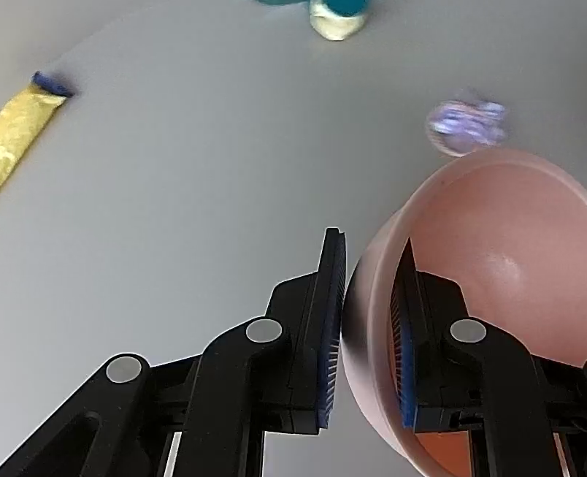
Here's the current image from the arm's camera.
State how much farther from the camera pixel column 452, row 129 is than pixel column 582, row 247. Report lengths in centimetres. Roughly 10 centimetres
State how much farther from the camera pixel column 453, row 9 is than pixel column 8, row 13. Report lengths in centimetres. Roughly 6 centimetres
State how much farther from the camera pixel column 450, row 58 is than pixel column 482, row 189. Report lengths in centimetres. Roughly 15 centimetres
